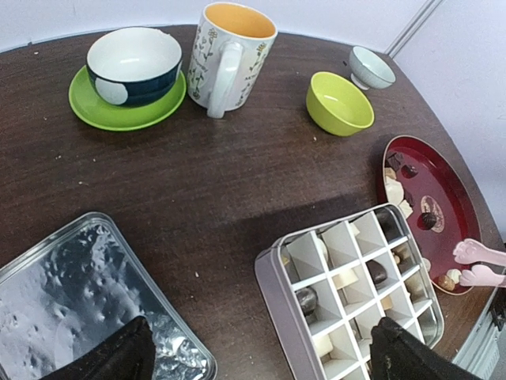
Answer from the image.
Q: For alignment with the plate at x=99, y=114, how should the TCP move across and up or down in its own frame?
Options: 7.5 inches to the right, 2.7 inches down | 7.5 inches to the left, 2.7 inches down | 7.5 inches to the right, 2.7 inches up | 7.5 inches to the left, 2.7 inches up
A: 7.5 inches to the left, 2.7 inches up
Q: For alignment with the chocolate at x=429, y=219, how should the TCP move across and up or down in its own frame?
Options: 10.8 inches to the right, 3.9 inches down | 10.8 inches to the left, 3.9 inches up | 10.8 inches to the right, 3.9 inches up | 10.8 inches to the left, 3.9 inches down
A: 10.8 inches to the right, 3.9 inches down
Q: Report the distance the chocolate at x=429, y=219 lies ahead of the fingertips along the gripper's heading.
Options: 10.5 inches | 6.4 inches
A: 10.5 inches
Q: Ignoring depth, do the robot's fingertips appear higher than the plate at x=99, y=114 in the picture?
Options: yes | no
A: no
